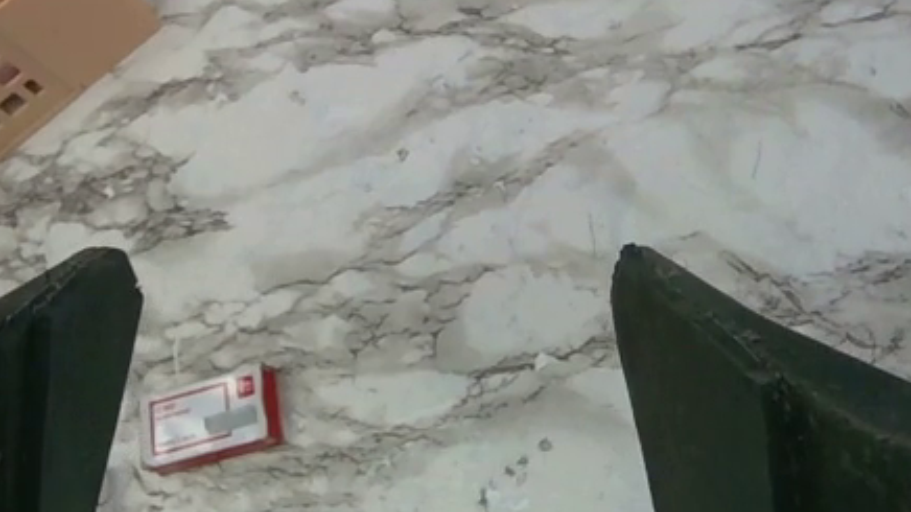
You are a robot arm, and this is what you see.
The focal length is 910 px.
- How long is the red-and-white box at pixel (212, 416), as best you can tell?
- 7.0 cm
- the red-and-white box at pixel (212, 416) how wide
- 3.7 cm
- How far is the red-and-white box at pixel (212, 416) from me, looking through this camera?
- 43.9 cm
